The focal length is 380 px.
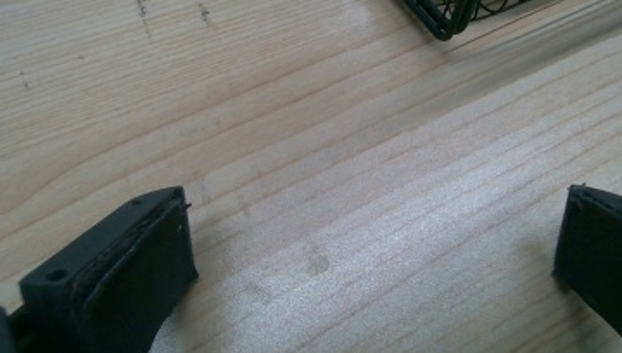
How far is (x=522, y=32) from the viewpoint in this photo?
0.426ft

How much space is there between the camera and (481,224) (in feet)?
0.326

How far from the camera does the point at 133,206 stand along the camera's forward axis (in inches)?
2.91

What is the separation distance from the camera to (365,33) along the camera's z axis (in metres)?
0.133

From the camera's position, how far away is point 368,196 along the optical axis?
4.11 inches

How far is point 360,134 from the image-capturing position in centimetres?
11.4

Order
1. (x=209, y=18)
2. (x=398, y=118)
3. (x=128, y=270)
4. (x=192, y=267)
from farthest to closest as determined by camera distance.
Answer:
1. (x=209, y=18)
2. (x=398, y=118)
3. (x=192, y=267)
4. (x=128, y=270)

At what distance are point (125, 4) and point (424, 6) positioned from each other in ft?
0.363

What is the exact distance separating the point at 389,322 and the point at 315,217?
0.108 feet

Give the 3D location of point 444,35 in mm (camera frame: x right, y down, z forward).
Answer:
(43, -45, 118)

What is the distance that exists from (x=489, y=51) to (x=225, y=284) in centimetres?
11.4

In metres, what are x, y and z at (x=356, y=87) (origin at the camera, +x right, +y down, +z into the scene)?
(0.015, -0.029, 0.122)

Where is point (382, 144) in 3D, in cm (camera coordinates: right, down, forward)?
(2.2, -1.0, 11.2)

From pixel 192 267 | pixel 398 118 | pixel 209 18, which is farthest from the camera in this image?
pixel 209 18

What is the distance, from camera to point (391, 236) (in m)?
0.099

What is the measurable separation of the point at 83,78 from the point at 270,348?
10.6 centimetres

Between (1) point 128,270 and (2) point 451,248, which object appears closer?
(1) point 128,270

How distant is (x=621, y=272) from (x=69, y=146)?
14.2 cm

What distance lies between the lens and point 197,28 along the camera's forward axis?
0.450 ft

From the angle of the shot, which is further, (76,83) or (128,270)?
(76,83)

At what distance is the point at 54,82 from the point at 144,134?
4.0 centimetres

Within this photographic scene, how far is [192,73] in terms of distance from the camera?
0.127 metres
